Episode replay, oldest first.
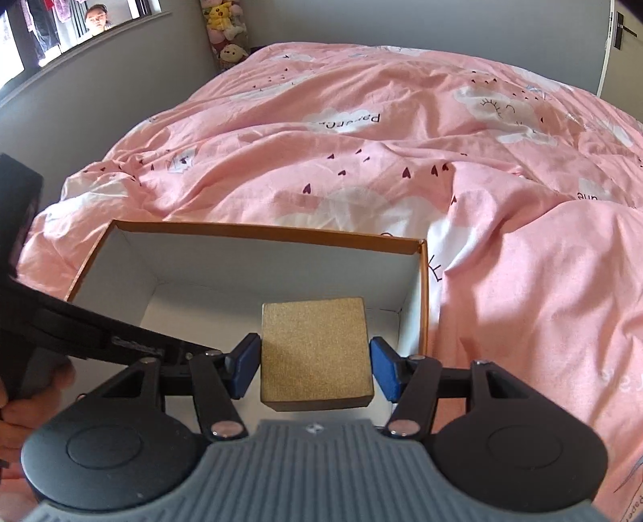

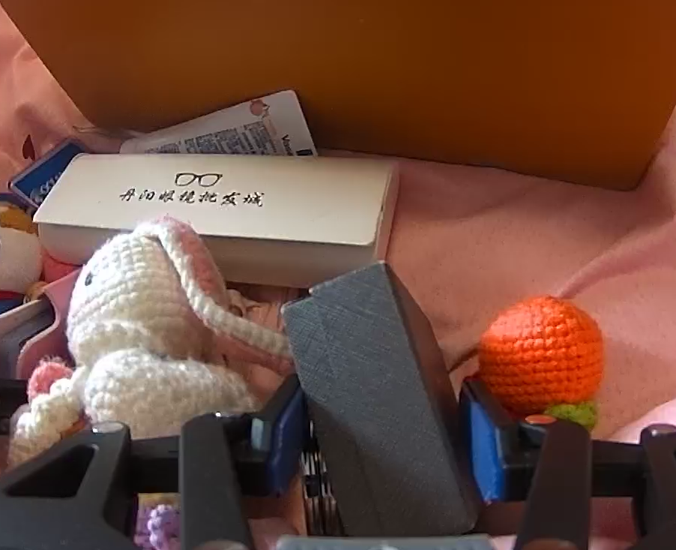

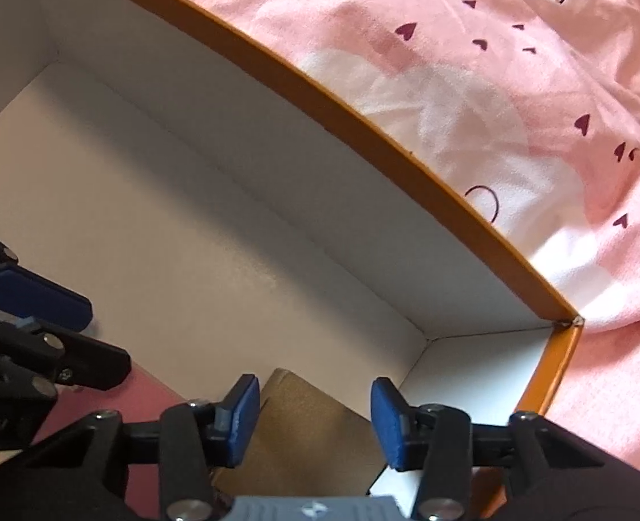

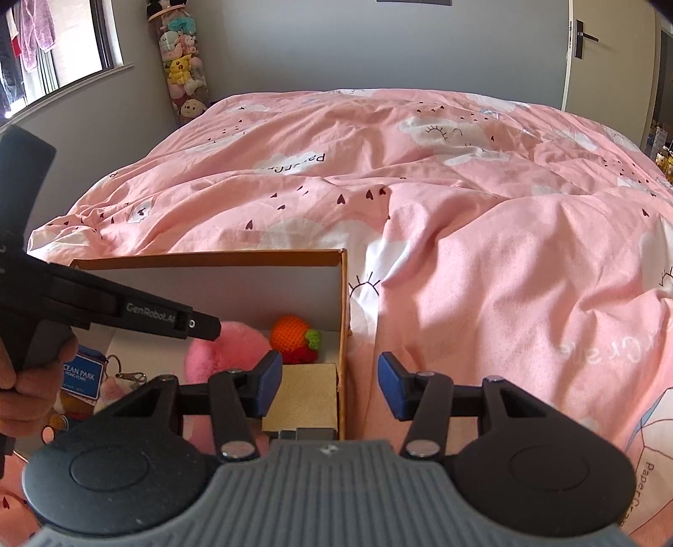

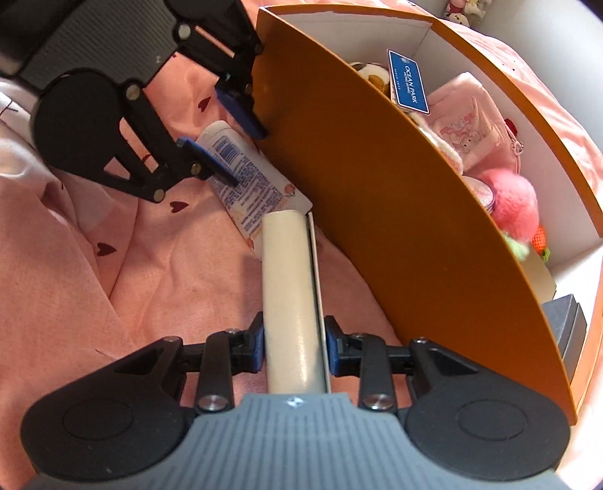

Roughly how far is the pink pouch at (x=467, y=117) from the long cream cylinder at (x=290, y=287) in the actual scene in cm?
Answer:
25.5 centimetres
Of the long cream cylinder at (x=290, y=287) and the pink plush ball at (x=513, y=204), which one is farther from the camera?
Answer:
The pink plush ball
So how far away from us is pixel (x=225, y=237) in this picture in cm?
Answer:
20.3 centimetres
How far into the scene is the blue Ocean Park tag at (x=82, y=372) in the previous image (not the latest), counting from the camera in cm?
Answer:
21.7 centimetres
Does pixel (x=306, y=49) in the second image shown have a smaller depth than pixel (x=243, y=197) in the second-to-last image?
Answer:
Yes
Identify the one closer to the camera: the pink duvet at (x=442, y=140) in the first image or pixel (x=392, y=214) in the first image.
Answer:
Pixel (x=392, y=214) in the first image
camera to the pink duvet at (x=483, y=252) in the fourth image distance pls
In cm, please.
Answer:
27.2 centimetres
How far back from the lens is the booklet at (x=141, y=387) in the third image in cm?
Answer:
17.6 centimetres
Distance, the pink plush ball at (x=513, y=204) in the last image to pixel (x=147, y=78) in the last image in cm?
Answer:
27.4 centimetres
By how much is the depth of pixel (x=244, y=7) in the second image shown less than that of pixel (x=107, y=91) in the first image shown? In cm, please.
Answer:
88.5 centimetres
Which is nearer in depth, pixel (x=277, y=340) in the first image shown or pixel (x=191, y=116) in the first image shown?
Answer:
Pixel (x=277, y=340) in the first image shown
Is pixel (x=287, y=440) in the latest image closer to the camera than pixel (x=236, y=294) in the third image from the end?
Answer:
Yes
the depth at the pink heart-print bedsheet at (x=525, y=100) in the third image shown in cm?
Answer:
21.4 centimetres
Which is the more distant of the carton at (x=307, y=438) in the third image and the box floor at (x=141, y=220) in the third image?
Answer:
The box floor
